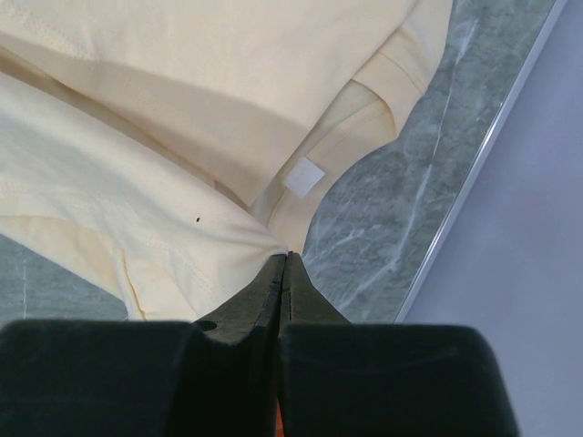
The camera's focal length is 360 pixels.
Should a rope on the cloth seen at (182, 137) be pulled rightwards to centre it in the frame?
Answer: Yes.
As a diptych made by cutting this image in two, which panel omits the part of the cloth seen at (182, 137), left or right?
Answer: Right.
